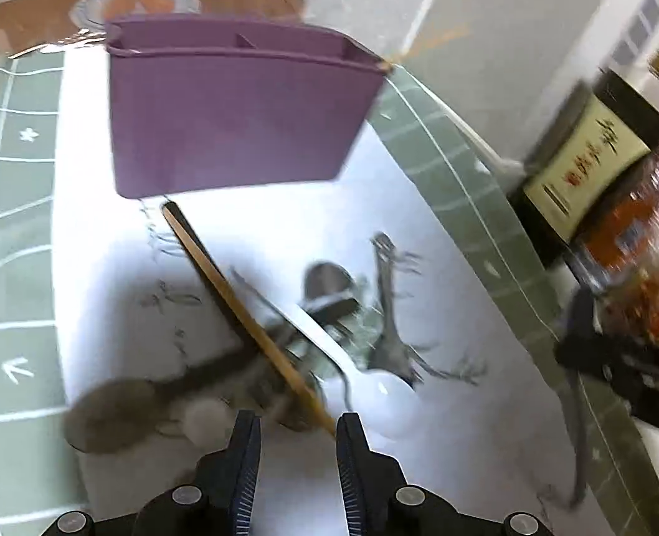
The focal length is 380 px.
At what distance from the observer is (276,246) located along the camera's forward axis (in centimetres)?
24.6

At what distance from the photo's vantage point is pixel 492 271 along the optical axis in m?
0.317

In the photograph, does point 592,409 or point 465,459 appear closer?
point 465,459

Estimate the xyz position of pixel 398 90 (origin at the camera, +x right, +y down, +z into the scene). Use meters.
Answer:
(0.079, -0.199, 0.391)

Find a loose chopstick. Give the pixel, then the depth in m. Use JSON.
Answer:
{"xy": [245, 316], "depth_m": 0.196}

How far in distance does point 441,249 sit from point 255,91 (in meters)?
0.190

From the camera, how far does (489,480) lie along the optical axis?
18.8 cm

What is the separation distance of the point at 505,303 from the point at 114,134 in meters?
0.311

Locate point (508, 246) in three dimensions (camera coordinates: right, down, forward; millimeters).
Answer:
(169, -24, 334)

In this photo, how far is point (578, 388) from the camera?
26.4 centimetres

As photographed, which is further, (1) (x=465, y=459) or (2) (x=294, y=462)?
(1) (x=465, y=459)

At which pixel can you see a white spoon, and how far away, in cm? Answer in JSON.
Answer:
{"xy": [381, 391], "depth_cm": 20.4}

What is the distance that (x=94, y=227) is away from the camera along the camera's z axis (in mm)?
203

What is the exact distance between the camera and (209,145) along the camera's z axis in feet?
0.740

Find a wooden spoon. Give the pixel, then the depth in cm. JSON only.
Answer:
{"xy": [121, 411], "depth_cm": 14.6}

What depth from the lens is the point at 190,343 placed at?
18.4 cm

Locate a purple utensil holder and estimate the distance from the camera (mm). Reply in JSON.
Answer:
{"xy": [232, 105], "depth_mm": 210}

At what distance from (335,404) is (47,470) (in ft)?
0.480

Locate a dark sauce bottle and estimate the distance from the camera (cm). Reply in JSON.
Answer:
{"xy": [587, 149], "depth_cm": 28.4}

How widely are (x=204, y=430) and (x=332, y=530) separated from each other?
0.077 meters

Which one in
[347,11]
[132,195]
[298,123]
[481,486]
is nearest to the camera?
[481,486]

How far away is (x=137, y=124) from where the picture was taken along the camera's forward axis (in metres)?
0.189
